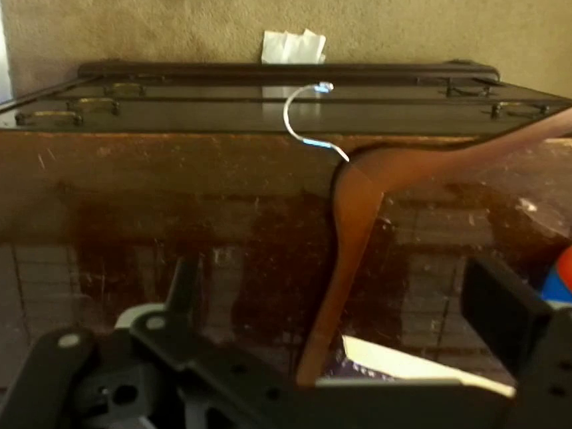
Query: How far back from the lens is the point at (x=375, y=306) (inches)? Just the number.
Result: 20
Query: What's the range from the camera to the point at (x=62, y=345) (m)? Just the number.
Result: 0.10
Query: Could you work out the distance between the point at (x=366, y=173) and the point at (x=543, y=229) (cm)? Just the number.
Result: 18
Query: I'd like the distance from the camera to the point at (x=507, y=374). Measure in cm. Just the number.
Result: 55
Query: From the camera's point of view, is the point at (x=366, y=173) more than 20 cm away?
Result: yes
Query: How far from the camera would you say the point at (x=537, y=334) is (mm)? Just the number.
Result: 127
